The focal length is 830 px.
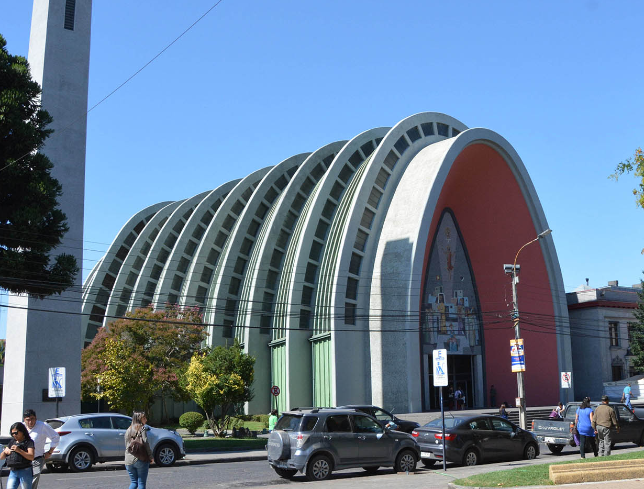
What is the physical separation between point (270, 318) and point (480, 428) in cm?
3144

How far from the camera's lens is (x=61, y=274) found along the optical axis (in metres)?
32.4

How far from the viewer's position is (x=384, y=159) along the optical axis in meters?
51.7

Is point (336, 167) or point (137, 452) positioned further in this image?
point (336, 167)

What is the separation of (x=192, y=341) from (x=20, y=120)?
17353mm

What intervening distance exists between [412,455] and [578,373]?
145 ft

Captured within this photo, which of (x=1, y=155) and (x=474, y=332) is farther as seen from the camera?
(x=474, y=332)

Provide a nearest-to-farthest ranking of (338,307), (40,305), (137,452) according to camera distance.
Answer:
(137,452), (40,305), (338,307)

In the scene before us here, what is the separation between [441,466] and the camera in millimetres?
23167

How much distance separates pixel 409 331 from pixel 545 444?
1890cm

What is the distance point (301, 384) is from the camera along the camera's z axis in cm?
5059

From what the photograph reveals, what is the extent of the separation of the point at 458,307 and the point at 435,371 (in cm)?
3194

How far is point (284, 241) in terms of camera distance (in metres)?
56.6

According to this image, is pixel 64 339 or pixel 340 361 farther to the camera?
pixel 340 361

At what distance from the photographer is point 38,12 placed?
38.3m

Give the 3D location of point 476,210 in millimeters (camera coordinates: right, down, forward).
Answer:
(10501, -2329, 56066)

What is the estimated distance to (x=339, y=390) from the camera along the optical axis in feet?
156

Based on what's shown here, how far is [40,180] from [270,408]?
2242 centimetres

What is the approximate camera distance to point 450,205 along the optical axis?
180ft

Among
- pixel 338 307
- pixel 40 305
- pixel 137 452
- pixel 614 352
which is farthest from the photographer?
pixel 614 352

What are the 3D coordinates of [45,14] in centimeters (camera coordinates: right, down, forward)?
(-1239, -1033, 3753)

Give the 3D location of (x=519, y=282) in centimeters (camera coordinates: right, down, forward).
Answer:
(1324, 257, 5529)

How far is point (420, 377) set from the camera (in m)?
48.4
